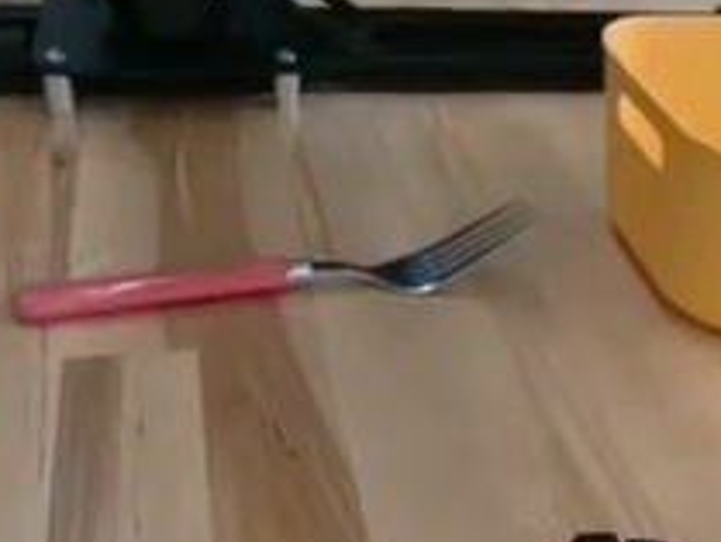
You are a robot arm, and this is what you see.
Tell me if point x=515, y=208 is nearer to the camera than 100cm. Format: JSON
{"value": true}
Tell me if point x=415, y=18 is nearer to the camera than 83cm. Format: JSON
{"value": true}
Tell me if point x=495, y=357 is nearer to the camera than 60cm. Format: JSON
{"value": true}
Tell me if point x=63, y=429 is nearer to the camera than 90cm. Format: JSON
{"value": true}
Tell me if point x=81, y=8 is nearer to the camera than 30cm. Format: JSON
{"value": false}
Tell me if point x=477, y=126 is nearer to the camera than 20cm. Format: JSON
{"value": false}
